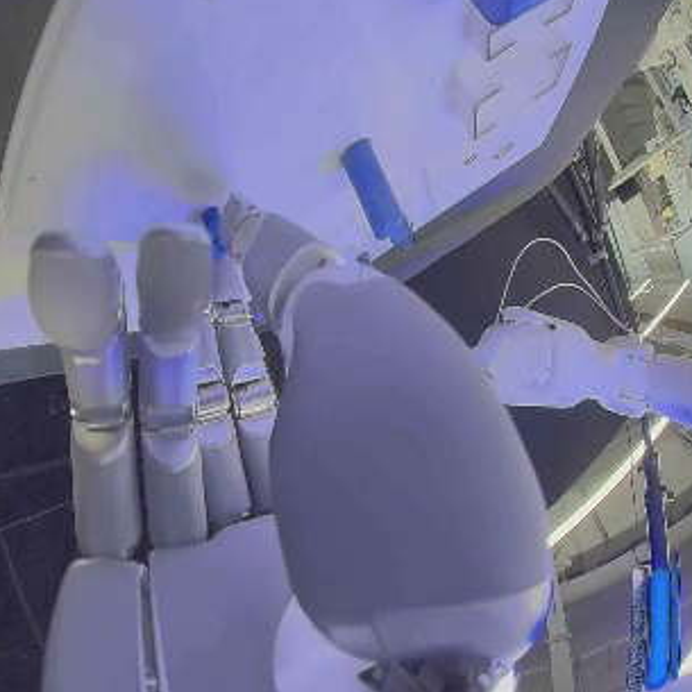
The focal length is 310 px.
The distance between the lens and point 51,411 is 48.2 cm.
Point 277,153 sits 13.2 cm from the camera.
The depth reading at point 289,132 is 12.4 cm.
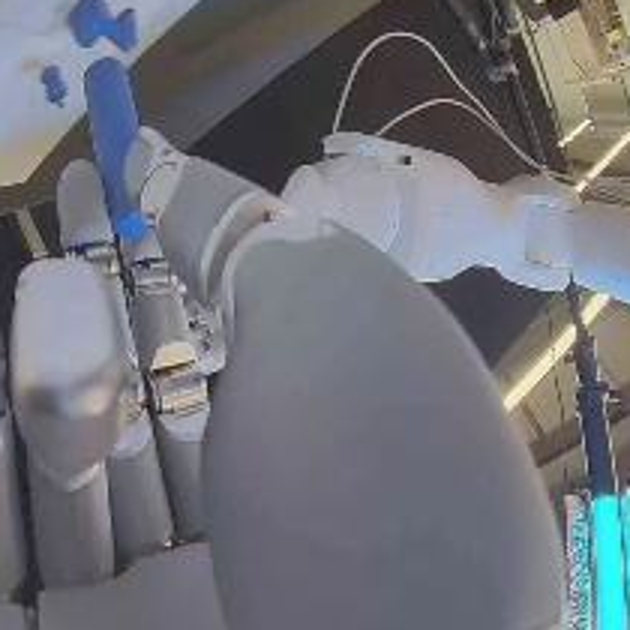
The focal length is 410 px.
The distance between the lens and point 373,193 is 33.2 cm.
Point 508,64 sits 65.1 cm from the camera.
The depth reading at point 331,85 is 67.7 cm.
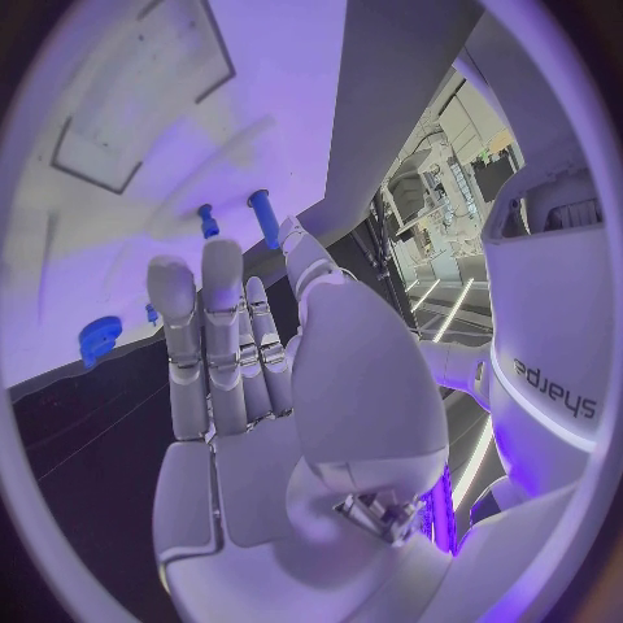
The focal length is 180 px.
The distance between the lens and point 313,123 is 10.7 cm.
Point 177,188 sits 8.5 cm from the camera.
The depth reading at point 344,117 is 11.4 cm.
